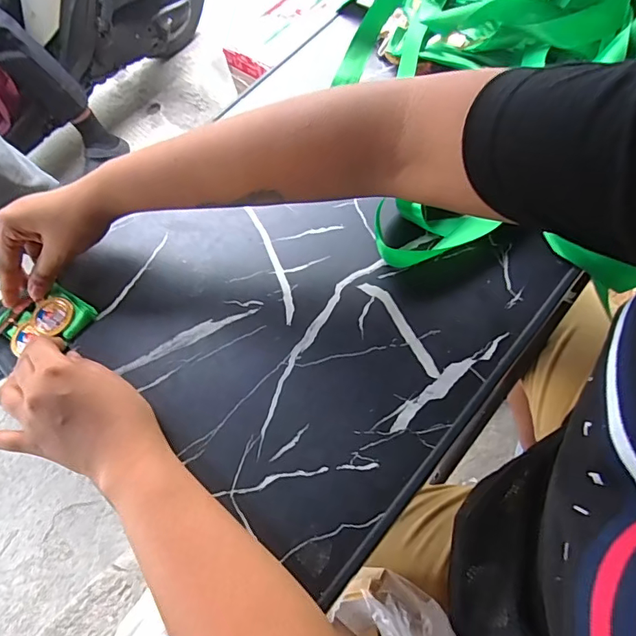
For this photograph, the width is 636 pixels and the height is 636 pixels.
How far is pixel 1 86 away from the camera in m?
1.340

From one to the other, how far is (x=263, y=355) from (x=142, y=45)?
1641mm

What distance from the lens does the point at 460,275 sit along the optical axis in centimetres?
39.5

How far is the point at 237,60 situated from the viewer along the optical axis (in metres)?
1.134

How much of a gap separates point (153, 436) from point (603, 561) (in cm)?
28.1

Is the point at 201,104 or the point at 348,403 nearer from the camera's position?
the point at 348,403

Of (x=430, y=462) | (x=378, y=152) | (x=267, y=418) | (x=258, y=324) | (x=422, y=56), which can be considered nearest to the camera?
(x=378, y=152)

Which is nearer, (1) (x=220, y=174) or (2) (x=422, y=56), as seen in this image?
(1) (x=220, y=174)

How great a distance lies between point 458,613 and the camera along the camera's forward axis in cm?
37.6

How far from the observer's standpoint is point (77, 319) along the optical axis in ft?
1.372

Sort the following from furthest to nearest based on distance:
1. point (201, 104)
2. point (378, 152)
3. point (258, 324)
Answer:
point (201, 104)
point (258, 324)
point (378, 152)

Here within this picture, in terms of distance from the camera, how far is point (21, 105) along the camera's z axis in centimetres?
141.3

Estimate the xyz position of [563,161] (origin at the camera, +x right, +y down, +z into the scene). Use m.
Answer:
(0.121, -0.077, 0.233)

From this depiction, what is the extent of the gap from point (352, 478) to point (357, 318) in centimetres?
12.6

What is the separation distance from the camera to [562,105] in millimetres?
223

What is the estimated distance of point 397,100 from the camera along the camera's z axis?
28.2 centimetres

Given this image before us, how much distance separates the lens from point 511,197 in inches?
10.20

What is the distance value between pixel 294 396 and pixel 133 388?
0.419 feet

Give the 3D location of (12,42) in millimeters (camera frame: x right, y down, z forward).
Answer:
(-795, -717, 1225)

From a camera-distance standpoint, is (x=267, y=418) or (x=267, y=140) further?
(x=267, y=418)

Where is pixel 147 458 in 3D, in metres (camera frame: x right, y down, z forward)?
(-0.116, 0.096, 0.321)

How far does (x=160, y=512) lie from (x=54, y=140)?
5.385ft

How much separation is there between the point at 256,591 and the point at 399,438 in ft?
0.445
